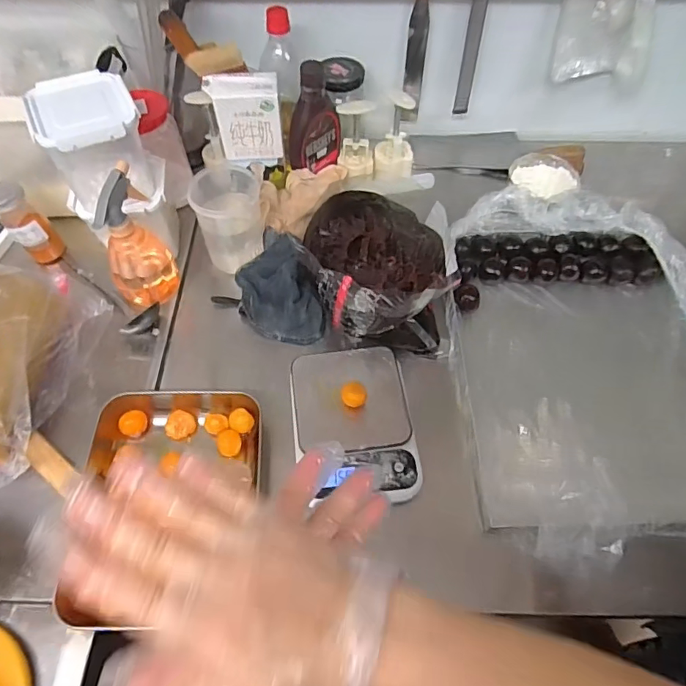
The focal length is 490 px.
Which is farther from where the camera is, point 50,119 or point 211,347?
point 211,347

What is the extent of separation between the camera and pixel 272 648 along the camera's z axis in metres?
0.218

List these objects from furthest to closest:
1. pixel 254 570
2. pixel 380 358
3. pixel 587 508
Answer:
pixel 380 358 → pixel 587 508 → pixel 254 570

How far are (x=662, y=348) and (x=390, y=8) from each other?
63.4cm

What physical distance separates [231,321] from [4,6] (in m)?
0.552

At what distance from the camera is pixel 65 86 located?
0.597m

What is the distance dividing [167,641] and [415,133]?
892 mm

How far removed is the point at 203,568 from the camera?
0.231 m

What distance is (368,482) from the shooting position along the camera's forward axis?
33.2cm

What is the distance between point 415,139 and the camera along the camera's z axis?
95.1 centimetres

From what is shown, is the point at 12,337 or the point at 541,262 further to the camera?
the point at 541,262

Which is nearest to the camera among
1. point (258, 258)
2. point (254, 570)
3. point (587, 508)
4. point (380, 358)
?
point (254, 570)

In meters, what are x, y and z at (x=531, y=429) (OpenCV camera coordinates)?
(0.244, 0.112, 0.635)

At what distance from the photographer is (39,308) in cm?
63.0

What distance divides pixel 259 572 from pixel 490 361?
53.4 cm

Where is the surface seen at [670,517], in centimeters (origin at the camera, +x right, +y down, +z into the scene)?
(38.4, 20.4, 57.5)

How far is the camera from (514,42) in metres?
0.780

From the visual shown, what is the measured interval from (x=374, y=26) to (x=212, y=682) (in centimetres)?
82.6

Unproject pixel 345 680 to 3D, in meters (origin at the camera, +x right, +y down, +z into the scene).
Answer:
(0.001, 0.154, 0.225)

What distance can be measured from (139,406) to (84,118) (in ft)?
1.167

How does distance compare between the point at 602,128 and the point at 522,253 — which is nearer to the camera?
the point at 522,253

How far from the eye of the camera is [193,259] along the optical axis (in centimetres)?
77.6

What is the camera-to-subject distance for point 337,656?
22.5cm
